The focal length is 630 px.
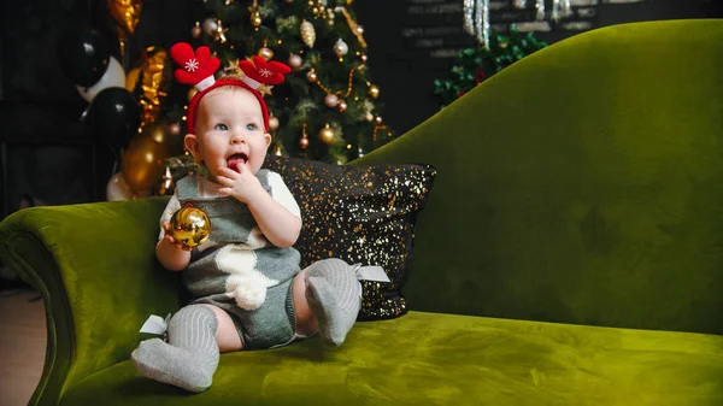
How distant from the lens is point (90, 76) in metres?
3.41

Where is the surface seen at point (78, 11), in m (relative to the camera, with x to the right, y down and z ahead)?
(-1.87, -1.27, 4.17)

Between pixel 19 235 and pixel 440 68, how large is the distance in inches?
122

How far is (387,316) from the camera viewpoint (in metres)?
1.48

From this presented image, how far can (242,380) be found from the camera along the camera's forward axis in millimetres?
1083

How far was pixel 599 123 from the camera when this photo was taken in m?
1.50

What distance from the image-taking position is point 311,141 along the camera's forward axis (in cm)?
325

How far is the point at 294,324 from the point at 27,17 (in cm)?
383

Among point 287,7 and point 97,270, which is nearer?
point 97,270

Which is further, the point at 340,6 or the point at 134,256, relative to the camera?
the point at 340,6

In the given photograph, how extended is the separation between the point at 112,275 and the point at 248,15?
2218 mm

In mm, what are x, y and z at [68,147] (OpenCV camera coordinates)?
(-1950, -368, 4180)

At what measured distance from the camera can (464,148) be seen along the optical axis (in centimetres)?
162

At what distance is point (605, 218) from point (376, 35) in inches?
111

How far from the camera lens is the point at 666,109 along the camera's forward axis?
1454 millimetres

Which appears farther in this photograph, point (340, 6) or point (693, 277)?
point (340, 6)

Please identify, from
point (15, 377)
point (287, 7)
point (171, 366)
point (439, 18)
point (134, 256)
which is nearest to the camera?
point (171, 366)

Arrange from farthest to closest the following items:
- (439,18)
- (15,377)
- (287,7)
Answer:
(439,18), (287,7), (15,377)

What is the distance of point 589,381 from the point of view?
1041 millimetres

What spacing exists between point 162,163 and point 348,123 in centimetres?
108

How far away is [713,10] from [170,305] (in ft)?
11.0

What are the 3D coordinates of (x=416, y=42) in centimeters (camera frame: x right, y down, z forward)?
(35, -101, 397)

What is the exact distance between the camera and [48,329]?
1.21 m
